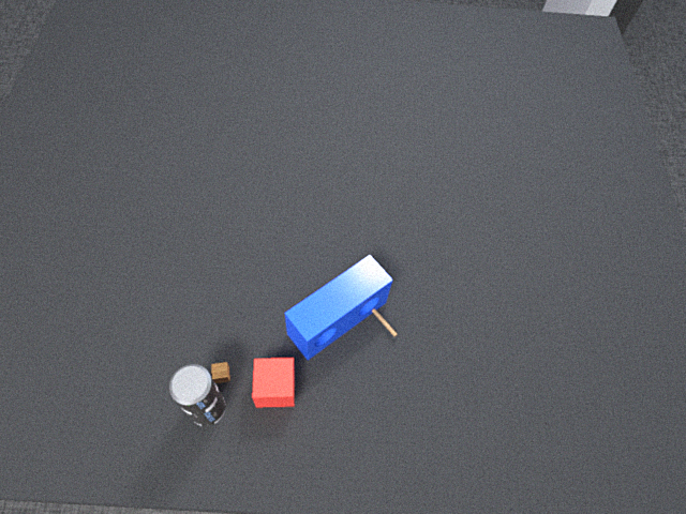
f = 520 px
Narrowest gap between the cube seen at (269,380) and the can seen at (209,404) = 45 mm
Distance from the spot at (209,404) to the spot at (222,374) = 95 mm
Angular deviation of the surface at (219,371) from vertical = 90 degrees
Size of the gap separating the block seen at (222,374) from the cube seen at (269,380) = 42 mm
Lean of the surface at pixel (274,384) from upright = 90 degrees
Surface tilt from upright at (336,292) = 90 degrees
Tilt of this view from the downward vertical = 30 degrees
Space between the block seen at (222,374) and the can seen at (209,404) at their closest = 12 mm
